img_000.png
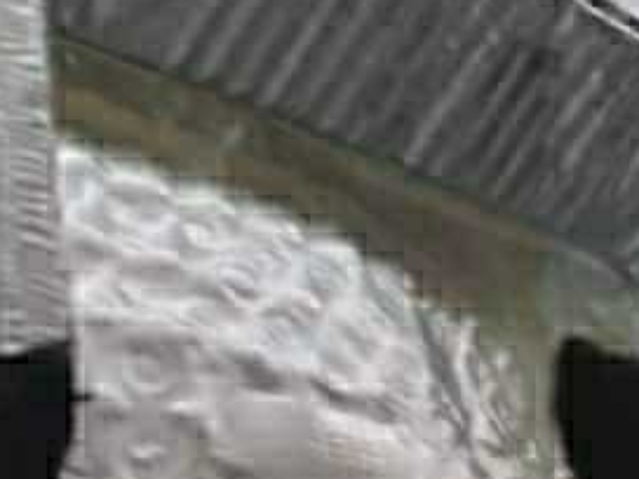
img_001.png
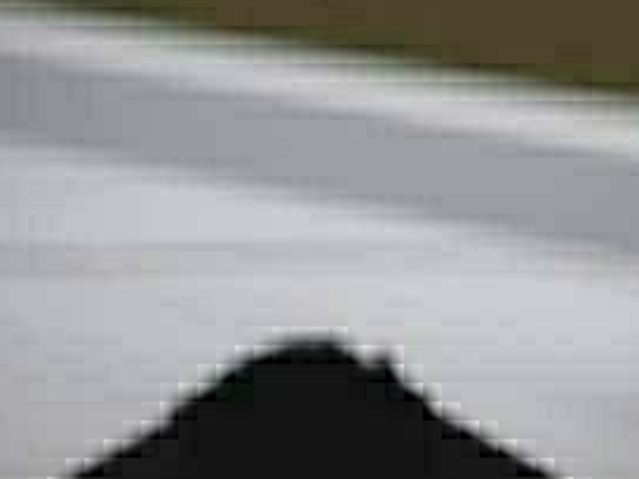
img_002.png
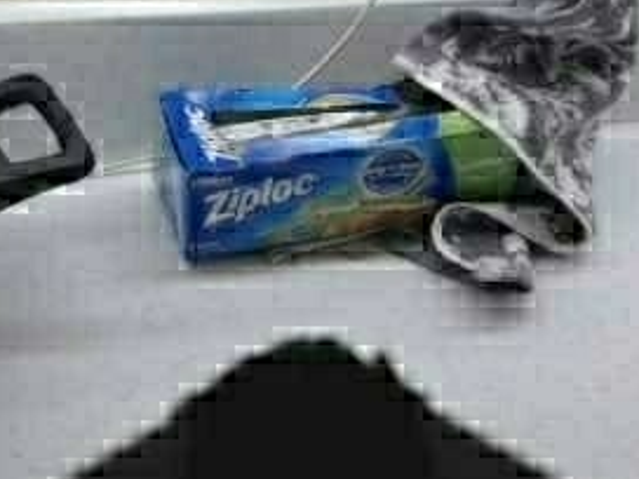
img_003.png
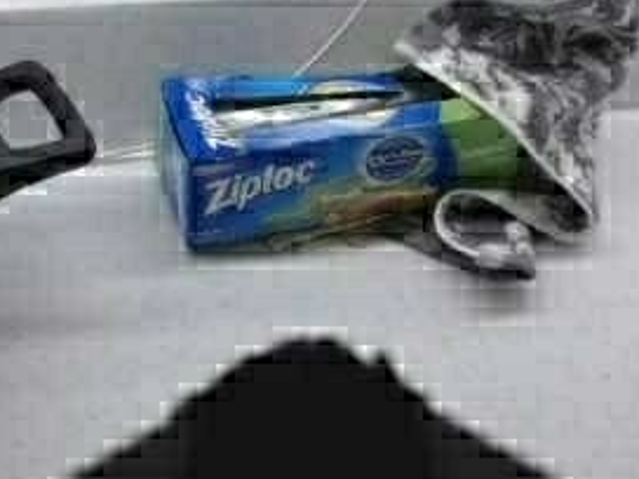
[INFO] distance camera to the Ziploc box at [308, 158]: 30.4 inches
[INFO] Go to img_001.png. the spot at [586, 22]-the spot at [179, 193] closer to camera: the spot at [586, 22]
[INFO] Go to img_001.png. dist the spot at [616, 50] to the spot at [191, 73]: 22.4 inches
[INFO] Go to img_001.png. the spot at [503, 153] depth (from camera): 43.3 inches
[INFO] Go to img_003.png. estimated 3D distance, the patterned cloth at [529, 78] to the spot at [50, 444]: 12.1 inches
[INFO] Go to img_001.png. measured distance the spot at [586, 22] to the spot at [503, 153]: 17.4 inches
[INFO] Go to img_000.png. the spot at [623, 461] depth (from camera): 4.7 inches
